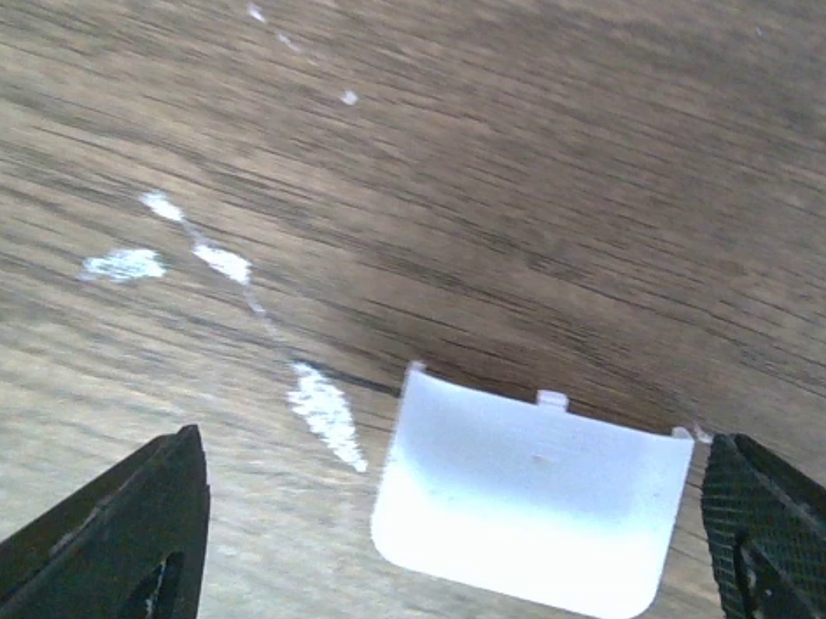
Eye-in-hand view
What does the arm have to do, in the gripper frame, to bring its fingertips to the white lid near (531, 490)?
right: 0.009 meters; down: 0.022 meters; forward: 0.019 meters
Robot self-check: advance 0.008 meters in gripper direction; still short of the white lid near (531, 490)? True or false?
true
